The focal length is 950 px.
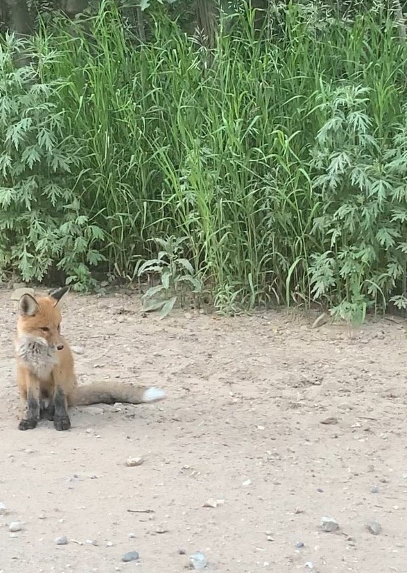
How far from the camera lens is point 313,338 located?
20.5ft

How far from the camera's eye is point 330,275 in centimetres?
637

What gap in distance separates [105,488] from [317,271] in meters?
2.86

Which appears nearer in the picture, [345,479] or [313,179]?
[345,479]

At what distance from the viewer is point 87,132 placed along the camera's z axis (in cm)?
739

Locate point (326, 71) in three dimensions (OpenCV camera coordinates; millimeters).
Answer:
(877, -1530, 6902)

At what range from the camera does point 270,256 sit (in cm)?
673

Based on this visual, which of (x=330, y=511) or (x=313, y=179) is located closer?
(x=330, y=511)

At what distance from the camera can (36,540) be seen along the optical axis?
3.52m

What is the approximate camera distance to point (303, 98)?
270 inches

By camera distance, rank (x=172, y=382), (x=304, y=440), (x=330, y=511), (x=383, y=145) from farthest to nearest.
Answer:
(x=383, y=145) → (x=172, y=382) → (x=304, y=440) → (x=330, y=511)

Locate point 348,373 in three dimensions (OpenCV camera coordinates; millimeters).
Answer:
(846, 512, 5594)

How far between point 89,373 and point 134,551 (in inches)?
89.8

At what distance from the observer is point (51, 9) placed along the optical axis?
36.1 feet

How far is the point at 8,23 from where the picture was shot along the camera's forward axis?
9216 mm

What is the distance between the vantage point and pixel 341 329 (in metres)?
6.37

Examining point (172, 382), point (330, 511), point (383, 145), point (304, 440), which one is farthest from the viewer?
point (383, 145)

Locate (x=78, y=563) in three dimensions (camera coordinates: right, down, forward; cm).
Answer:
(-44, 99, 336)

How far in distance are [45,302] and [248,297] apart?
92.8 inches

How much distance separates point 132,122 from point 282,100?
1151 millimetres

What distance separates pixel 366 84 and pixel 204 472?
360cm

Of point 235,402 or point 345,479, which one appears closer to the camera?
point 345,479

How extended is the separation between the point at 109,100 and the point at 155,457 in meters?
3.80
